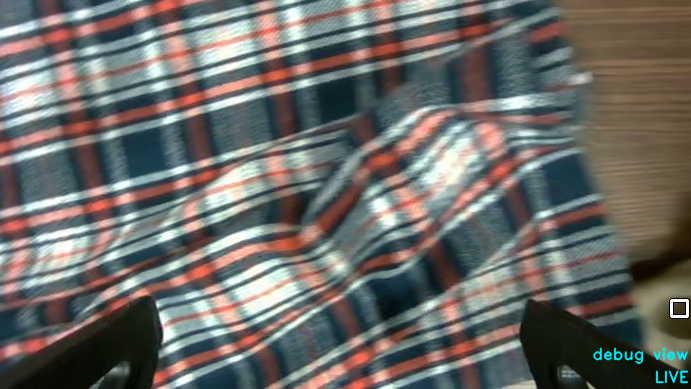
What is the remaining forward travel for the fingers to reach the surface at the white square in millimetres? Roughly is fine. 55 millimeters
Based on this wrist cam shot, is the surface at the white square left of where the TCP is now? no
